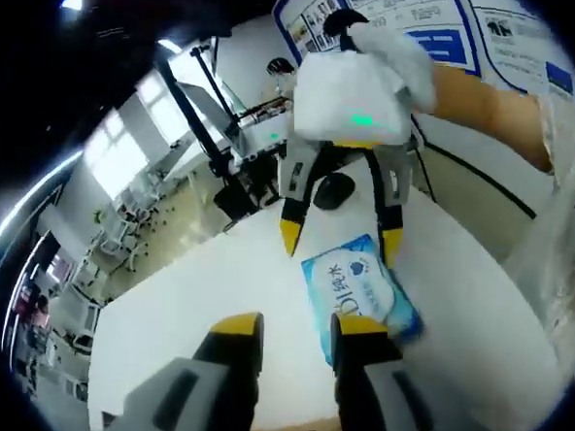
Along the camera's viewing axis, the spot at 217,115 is 19.7 in out.
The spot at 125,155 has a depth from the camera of 115.3 in.
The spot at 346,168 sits 15.7 in from the camera.
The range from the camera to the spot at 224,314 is 11.1 in.
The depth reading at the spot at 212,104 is 21.0 in.
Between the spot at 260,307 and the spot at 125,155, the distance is 169.9 in.
